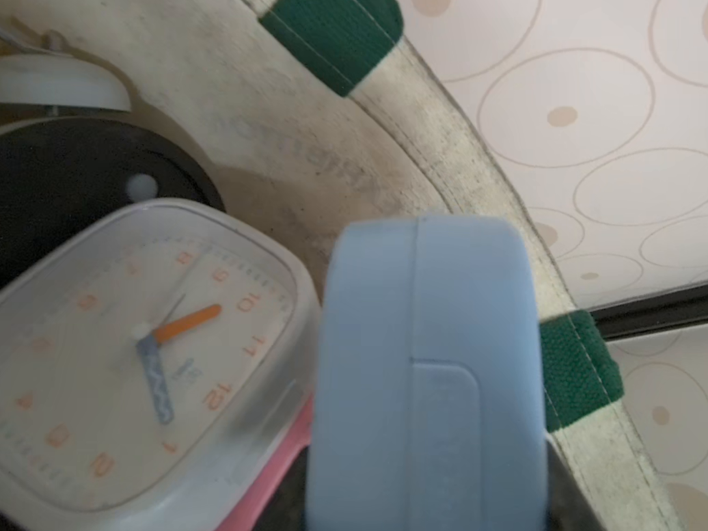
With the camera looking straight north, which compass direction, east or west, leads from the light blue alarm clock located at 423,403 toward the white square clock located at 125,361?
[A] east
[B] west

B

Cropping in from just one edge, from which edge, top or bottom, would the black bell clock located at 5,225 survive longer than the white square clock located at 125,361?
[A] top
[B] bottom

B

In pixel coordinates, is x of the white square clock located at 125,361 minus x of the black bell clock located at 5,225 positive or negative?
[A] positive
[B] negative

A

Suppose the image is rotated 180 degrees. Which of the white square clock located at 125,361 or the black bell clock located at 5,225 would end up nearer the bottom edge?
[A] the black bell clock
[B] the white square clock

A

